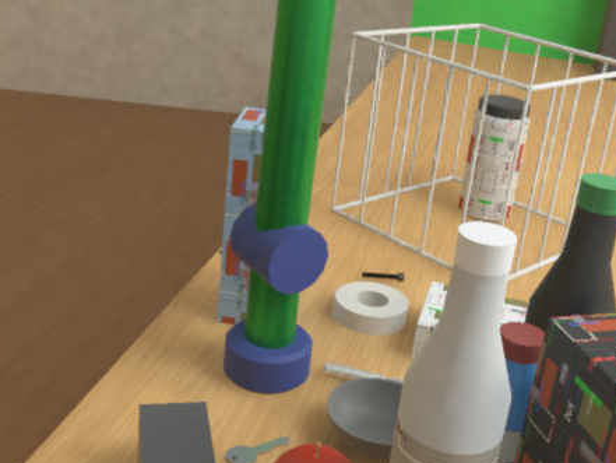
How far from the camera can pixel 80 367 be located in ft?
7.049

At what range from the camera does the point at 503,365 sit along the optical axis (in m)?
0.464

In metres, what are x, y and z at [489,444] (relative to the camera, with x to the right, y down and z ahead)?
(0.098, 0.114, 0.466)

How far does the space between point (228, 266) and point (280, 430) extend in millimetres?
169

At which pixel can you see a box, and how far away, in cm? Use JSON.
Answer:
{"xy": [615, 439], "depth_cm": 44.0}

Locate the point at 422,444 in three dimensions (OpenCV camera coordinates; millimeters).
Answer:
(62, 114, 468)

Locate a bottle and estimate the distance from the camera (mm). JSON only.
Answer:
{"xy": [453, 406], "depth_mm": 453}

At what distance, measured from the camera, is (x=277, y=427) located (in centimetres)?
65.9

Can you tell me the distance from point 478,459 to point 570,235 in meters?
0.167

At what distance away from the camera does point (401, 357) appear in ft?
2.517

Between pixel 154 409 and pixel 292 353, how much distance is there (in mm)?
140

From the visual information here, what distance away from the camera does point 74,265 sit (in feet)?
8.632

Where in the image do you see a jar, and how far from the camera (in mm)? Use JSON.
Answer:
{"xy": [493, 158], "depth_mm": 1042}

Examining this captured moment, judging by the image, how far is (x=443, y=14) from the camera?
85.09 inches

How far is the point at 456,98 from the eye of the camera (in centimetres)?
164.6

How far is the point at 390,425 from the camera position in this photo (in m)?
0.667
